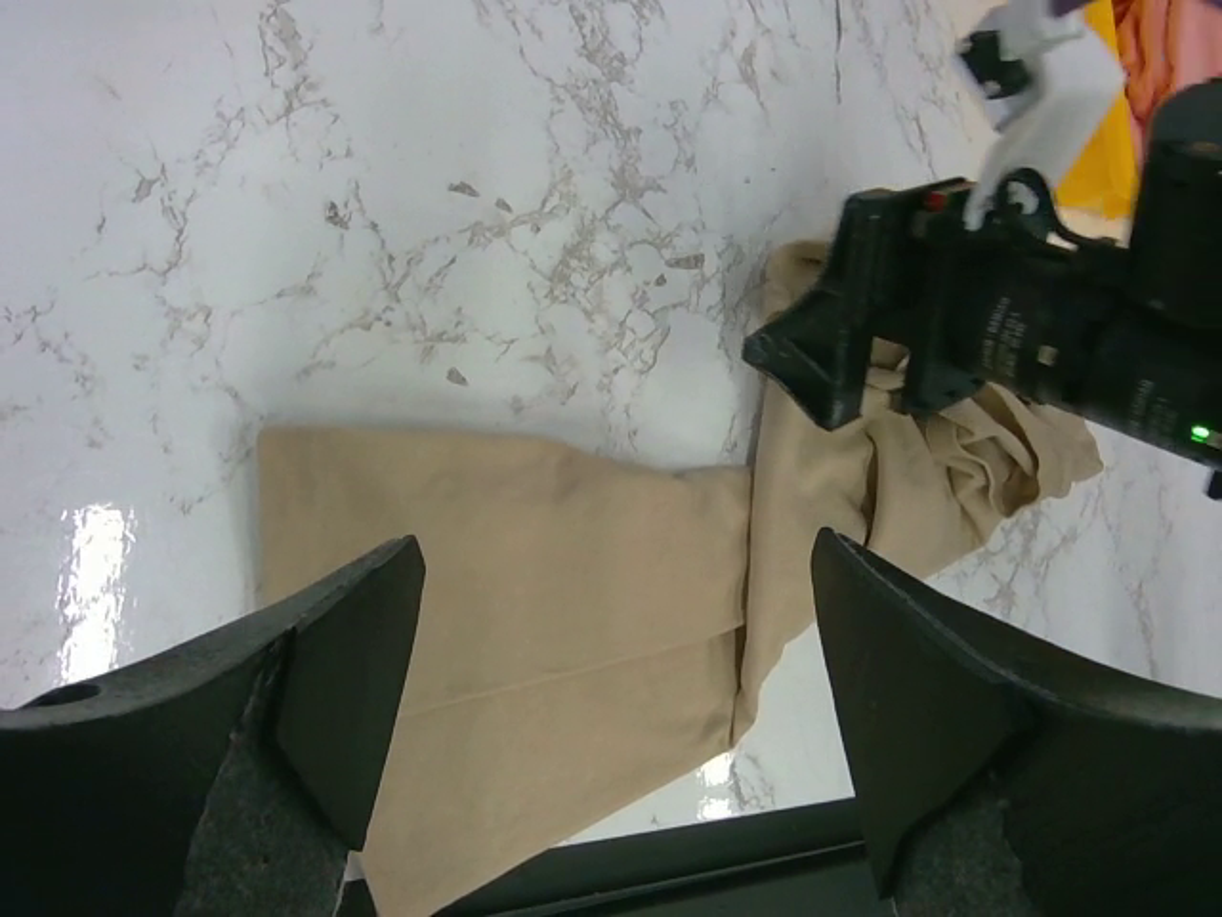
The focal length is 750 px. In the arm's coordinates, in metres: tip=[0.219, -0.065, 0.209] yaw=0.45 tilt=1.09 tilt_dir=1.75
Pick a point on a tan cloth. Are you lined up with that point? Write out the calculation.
Tan cloth: pixel (600, 639)
Going straight down, the gripper lands at: (406, 562)
Error right in the picture ≈ 0.095 m
Error up in the picture ≈ -0.037 m
Picture right, in the arm's axes = (cos(yaw), sin(yaw)) = (cos(0.45), sin(0.45)) = (0.900, 0.435)
Picture up, in the arm's axes = (-sin(yaw), cos(yaw)) = (-0.435, 0.900)
Move = error right × picture right + error up × picture up = 0.095 × (0.900, 0.435) + (-0.037) × (-0.435, 0.900) = (0.102, 0.008) m
Target = tip + move = (0.219, -0.065) + (0.102, 0.008) = (0.321, -0.057) m
Distance to move = √(0.102² + 0.008²) = 0.102 m
Lined up (within 0.02 m)? 0.102 ≥ 0.02, so no
